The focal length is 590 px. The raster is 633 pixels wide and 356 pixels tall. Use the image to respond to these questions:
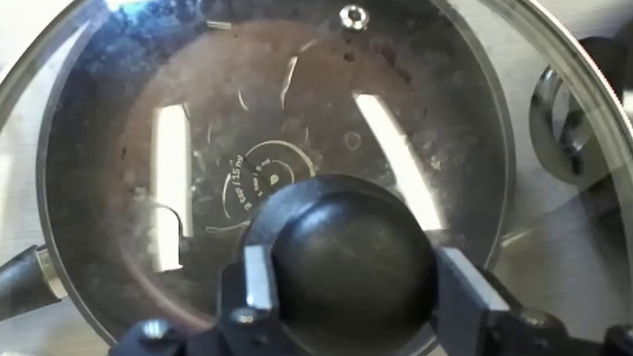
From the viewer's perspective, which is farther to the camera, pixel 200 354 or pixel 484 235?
pixel 484 235

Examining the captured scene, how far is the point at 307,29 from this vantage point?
0.223m

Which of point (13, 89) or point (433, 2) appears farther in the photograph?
point (433, 2)

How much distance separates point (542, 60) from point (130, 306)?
0.176 metres

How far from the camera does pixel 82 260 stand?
20.1cm

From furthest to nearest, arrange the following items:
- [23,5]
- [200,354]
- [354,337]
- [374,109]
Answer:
1. [23,5]
2. [374,109]
3. [354,337]
4. [200,354]

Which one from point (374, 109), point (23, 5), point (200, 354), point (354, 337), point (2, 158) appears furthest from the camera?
point (23, 5)

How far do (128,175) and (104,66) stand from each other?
0.040m

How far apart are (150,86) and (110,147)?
0.027m

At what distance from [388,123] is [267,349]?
13.1 centimetres

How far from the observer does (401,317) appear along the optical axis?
158 mm

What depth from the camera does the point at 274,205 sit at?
0.173m

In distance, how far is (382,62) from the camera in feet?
0.745

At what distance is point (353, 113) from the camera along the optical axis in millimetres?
223

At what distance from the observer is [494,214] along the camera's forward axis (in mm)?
230

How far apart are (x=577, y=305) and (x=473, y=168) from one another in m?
0.291

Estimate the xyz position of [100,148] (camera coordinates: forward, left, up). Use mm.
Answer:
(206, 78, 11)

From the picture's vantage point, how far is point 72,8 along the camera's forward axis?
204 mm

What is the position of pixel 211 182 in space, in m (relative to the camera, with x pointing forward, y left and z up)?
(0.211, 0.038, -0.001)

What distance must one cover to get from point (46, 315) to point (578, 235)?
40.6 centimetres

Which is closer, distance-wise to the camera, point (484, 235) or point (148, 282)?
point (148, 282)

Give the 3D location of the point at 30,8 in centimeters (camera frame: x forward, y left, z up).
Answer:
(41.0, 20.6, 12.3)

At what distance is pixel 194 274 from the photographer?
0.675ft
